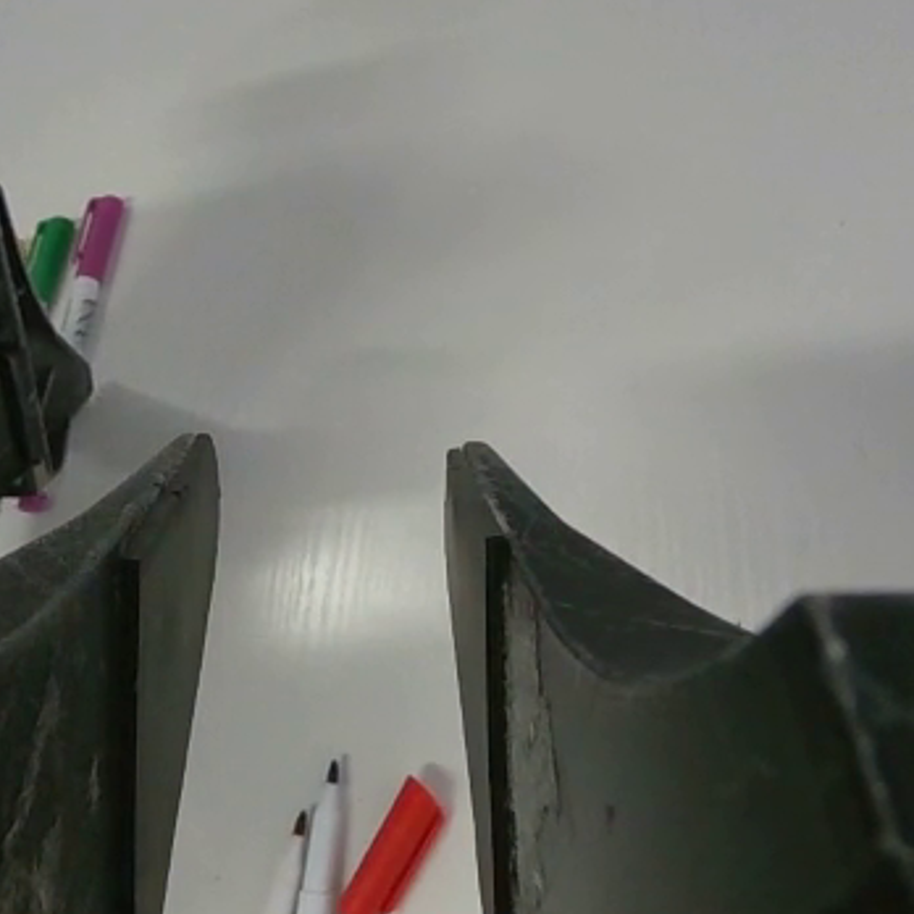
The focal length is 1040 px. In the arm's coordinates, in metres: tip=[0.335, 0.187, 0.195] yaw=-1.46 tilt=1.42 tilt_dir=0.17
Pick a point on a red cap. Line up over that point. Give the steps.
Red cap: pixel (413, 823)
Spot straight below the gripper: (579, 693)
Error right in the picture ≈ -0.049 m
Error up in the picture ≈ -0.034 m
Picture right, in the arm's axes = (cos(yaw), sin(yaw)) = (cos(-1.46), sin(-1.46)) = (0.111, -0.994)
Picture up, in the arm's axes = (-sin(yaw), cos(yaw)) = (0.994, 0.111)
Move = error right · picture right + error up · picture up = -0.049 · (0.111, -0.994) + (-0.034) · (0.994, 0.111) = (-0.039, 0.045) m
Goal = tip + move = (0.335, 0.187) + (-0.039, 0.045) = (0.296, 0.232) m
Length of the move = √((-0.039)² + 0.045²) = 0.060 m
Lined up already (within 0.02 m)? 0.060 ≥ 0.02, so no
